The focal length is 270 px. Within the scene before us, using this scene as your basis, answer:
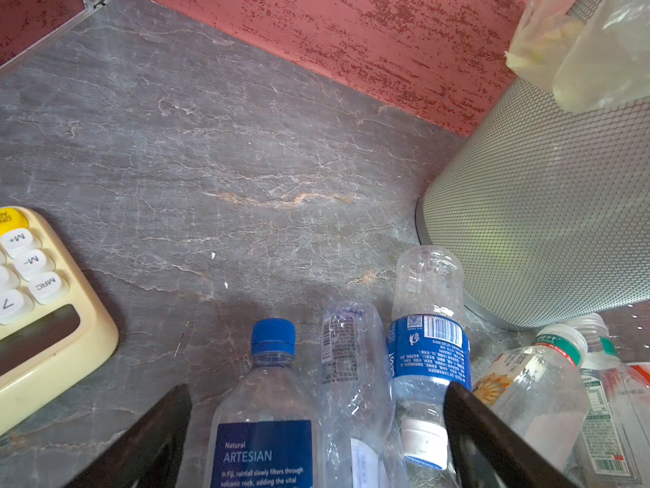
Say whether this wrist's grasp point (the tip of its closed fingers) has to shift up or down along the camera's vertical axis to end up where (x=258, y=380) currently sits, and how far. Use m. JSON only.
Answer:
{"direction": "down", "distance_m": 0.026}

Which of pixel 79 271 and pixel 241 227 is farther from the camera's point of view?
pixel 241 227

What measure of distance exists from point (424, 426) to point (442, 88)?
0.513m

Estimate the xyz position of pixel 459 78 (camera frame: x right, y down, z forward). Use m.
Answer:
(0.235, -0.271, 0.486)

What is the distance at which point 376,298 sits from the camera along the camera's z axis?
0.284 meters

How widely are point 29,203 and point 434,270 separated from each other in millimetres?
340

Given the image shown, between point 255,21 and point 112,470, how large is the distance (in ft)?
1.800

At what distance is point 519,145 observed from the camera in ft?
0.779

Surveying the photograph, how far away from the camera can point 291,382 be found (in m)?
0.165

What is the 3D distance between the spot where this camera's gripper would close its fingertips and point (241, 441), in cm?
6.9

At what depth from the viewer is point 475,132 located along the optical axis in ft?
0.963

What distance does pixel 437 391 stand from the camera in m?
0.199

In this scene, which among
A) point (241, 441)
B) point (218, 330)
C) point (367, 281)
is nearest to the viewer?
point (241, 441)

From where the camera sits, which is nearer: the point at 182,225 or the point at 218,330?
the point at 218,330

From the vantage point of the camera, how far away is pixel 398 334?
0.229m

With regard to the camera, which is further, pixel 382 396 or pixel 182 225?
pixel 182 225

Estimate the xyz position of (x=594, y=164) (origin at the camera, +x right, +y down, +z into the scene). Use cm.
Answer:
(19.3, -5.4, 20.2)

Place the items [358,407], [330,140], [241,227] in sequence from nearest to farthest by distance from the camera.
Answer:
[358,407] < [241,227] < [330,140]

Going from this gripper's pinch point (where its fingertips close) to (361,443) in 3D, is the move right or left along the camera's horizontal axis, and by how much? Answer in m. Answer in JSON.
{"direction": "right", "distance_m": 0.025}

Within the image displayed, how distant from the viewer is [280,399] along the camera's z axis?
5.94 inches

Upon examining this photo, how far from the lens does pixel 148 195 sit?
249 mm

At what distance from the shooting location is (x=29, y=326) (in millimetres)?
159

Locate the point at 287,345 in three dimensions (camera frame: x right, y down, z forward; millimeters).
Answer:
(-25, 63, 183)

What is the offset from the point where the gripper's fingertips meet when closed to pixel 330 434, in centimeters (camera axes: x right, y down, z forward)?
(0.7, 6.2, 7.9)

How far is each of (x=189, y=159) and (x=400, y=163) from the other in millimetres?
292

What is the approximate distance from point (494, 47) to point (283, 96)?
13.82 inches

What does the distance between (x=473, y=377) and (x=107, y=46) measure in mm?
545
